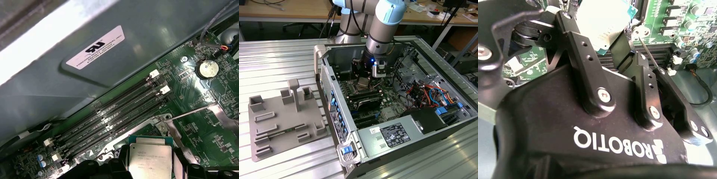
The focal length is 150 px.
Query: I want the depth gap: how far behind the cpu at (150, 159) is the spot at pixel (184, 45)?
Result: around 1.1 inches
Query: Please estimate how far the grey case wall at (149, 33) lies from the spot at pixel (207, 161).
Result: around 6.1 inches
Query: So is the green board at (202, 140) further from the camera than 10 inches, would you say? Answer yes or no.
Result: no
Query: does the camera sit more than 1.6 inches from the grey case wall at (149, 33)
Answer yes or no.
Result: yes
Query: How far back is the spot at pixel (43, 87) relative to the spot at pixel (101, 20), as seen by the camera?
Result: around 0.9 inches
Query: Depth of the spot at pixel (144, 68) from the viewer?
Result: around 6.9 inches
